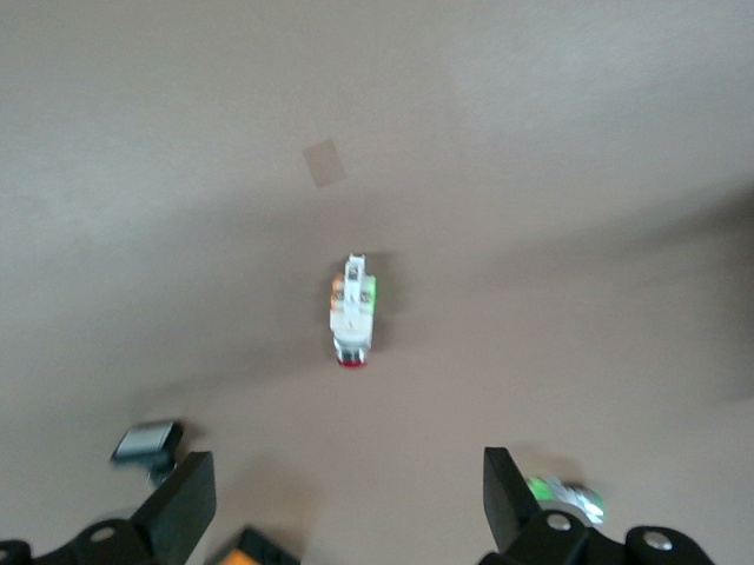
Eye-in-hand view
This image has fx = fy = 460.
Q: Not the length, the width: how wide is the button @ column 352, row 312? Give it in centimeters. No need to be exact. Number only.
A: 3
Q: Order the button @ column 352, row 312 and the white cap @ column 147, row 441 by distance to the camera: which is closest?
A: button
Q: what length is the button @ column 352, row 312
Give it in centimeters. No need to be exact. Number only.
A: 9
